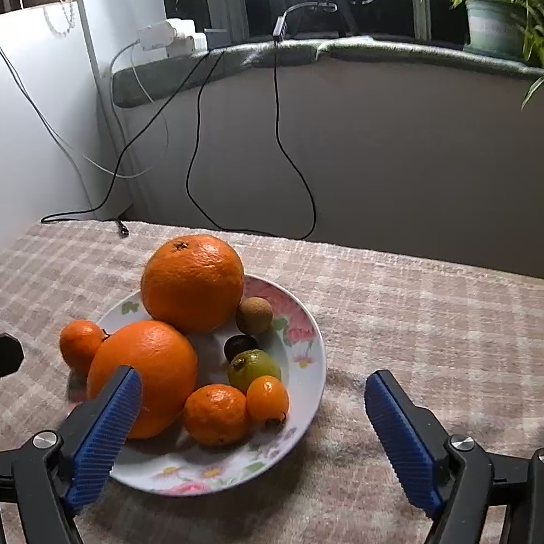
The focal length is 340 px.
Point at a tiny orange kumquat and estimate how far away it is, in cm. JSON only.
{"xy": [268, 398], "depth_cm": 17.8}
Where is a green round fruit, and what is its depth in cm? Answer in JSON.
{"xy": [253, 369], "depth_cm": 20.0}
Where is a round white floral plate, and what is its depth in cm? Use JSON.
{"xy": [306, 374], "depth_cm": 20.1}
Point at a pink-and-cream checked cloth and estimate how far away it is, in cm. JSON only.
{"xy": [440, 321], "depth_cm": 24.6}
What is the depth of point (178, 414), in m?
0.188
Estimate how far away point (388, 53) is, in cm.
38.5
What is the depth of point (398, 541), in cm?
13.1
